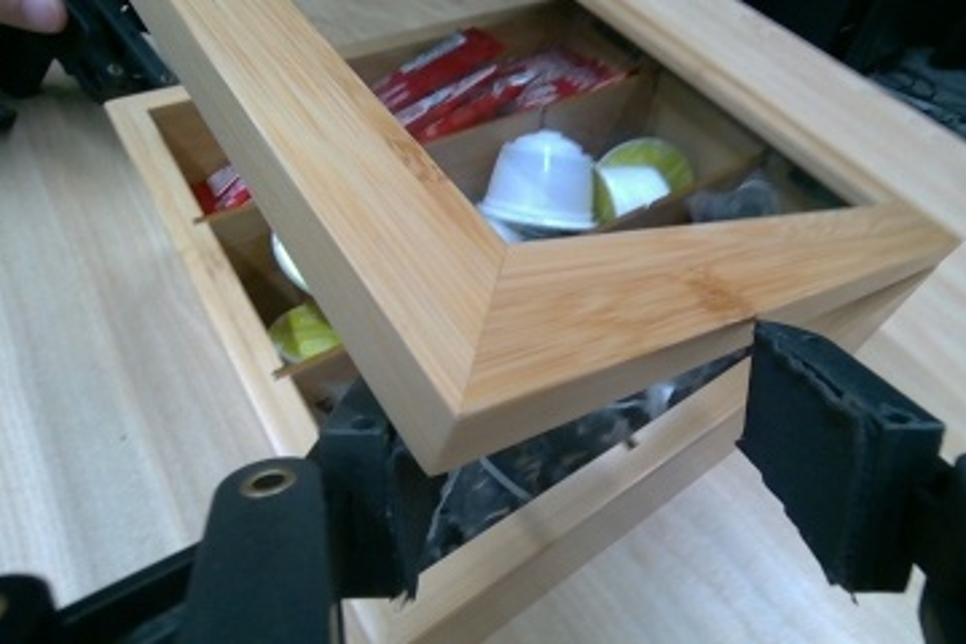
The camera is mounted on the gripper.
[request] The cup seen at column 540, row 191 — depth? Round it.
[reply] 9 inches
